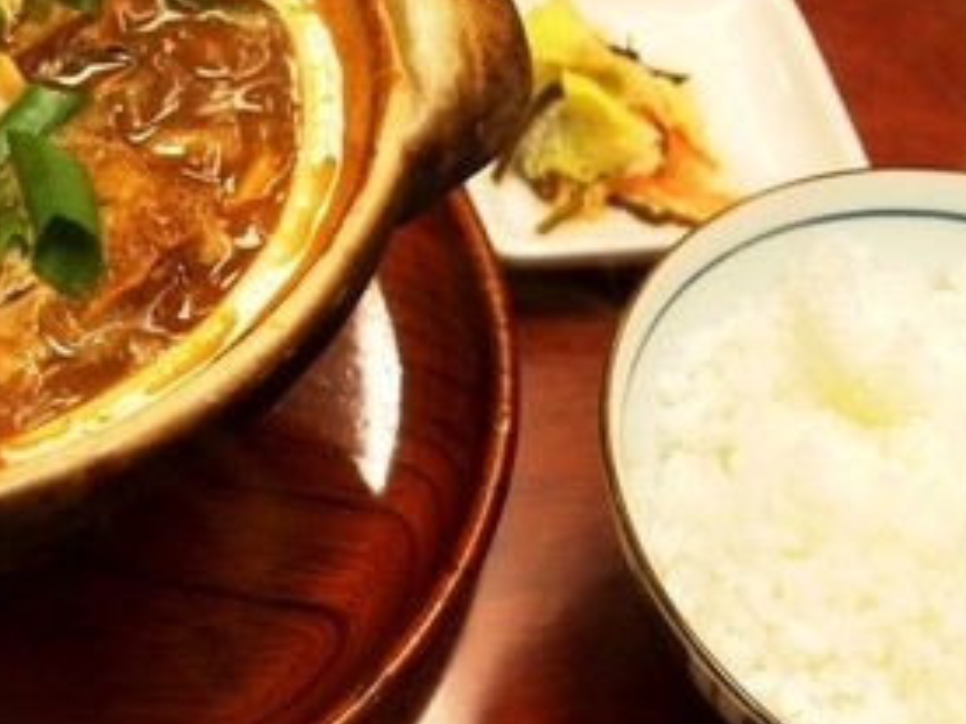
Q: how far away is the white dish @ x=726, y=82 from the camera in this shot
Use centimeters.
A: 52.9
